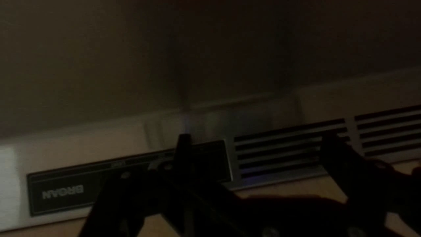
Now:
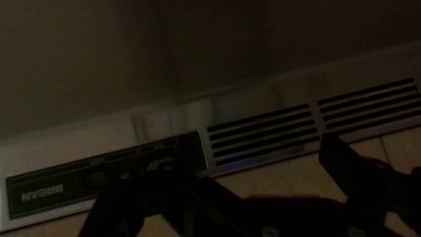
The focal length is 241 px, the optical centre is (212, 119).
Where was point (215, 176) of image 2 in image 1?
[237, 189]
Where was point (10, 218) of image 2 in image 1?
[31, 214]
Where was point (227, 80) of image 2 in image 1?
[260, 88]
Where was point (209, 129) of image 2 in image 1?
[235, 139]
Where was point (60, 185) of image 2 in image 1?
[80, 186]
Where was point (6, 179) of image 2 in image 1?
[27, 175]
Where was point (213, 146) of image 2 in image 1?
[239, 158]
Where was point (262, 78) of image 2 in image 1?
[297, 88]
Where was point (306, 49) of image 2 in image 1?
[351, 62]
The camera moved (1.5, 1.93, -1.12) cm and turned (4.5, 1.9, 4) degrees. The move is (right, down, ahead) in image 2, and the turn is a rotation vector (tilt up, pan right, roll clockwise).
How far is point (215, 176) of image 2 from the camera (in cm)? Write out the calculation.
Same point in image 1: (237, 189)
Lens distortion: small
With the camera's turn undone = (237, 189) rotated by (-4.5, -1.9, -4) degrees = (235, 208)
Disparity in y = 208 − 176 = 32 px
Pixels from centre = 208 − 119 = 89 px
Depth = (focal length × move down − pixels from centre × move ahead) ÷ disparity = (241 × 1.93 − 89 × (-1.12)) ÷ 32 = (465.13 − (-99.68)) ÷ 32 = 564.81 ÷ 32 = 17.7 cm
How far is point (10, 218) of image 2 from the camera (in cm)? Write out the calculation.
Same point in image 1: (31, 214)
Lens distortion: small
With the camera's turn undone = (31, 214) rotated by (-4.5, -1.9, -4) degrees = (19, 253)
Disparity in y = 253 − 218 = 35 px
Pixels from centre = 253 − 119 = 134 px
Depth = (focal length × move down − pixels from centre × move ahead) ÷ disparity = (241 × 1.93 − 134 × (-1.12)) ÷ 35 = (465.13 − (-150.08)) ÷ 35 = 615.21 ÷ 35 = 17.6 cm
